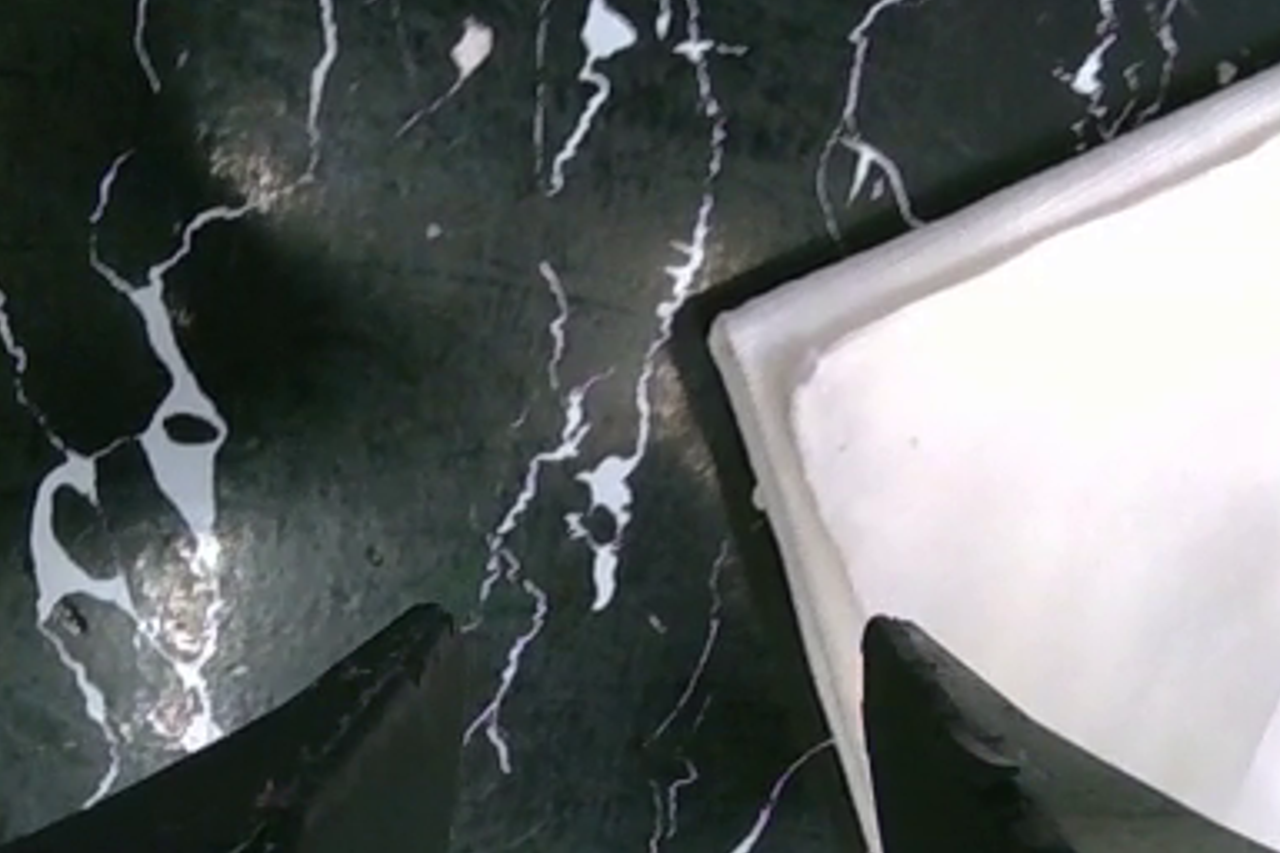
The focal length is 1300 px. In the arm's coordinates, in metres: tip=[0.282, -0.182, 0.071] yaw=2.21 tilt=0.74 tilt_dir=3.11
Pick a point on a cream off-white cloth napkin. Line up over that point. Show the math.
Cream off-white cloth napkin: at (1205, 431)
Where the gripper would land: (474, 493)
Gap right in the image ≈ 0.158 m
Gap up in the image ≈ -0.008 m, ignoring height (the point only appears above the landing spot because of the viewpoint)
Image right, in the arm's axes = (cos(yaw), sin(yaw)) = (cos(2.21), sin(2.21)) = (-0.597, 0.803)
Image up, in the arm's axes = (-sin(yaw), cos(yaw)) = (-0.803, -0.597)
Move = gap right · image right + gap up · image up = 0.158 · (-0.597, 0.803) + (-0.008) · (-0.803, -0.597) = (-0.088, 0.132) m
Goal = tip + move = (0.282, -0.182) + (-0.088, 0.132) = (0.194, -0.050) m
Distance to move = √((-0.088)² + 0.132²) = 0.159 m
Lined up to begin with (within 0.02 m)? 0.159 ≥ 0.02, so no
